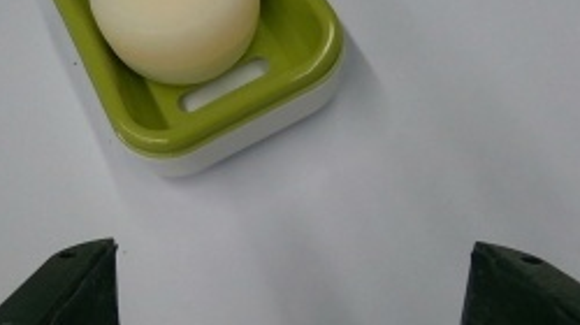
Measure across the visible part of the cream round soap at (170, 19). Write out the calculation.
Physical span ≈ 6.2 cm
Opposite edges: (96, 19), (258, 19)
Span in pixels = 258 - 96 = 162 px
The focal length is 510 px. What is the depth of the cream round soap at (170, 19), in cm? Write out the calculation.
Depth = focal length · physical span / span in pixels = 510 · 6.2 / 162 = 19.5 cm
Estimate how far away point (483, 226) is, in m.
0.194
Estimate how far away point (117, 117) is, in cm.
18.5
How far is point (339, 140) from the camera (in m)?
0.211
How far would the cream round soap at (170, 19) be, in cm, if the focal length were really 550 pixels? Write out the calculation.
Depth = focal length · physical span / span in pixels = 550 · 6.2 / 162 = 21.0 cm
